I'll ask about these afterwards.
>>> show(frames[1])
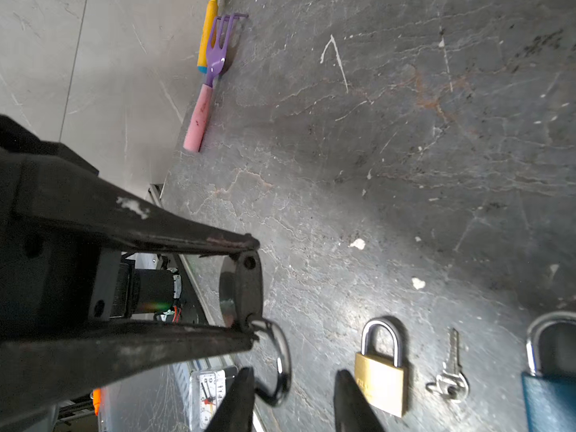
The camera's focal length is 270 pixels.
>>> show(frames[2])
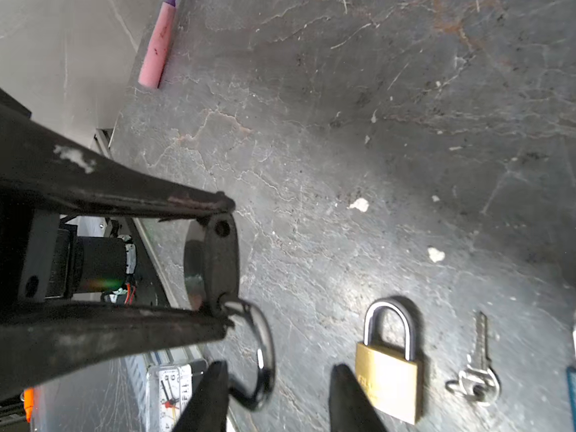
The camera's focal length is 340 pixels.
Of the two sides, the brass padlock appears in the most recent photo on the right.
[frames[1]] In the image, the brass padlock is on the right.
